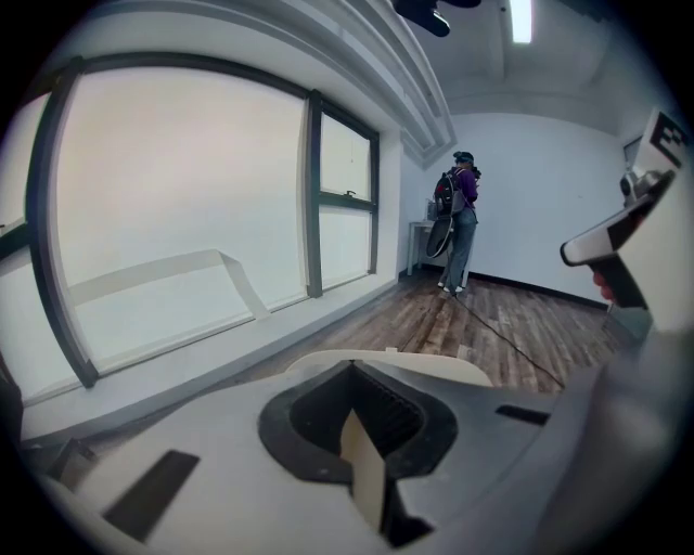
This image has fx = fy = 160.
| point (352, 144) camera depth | 137 centimeters. |
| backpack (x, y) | (445, 193) |
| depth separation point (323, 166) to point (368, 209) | 53 centimeters. |
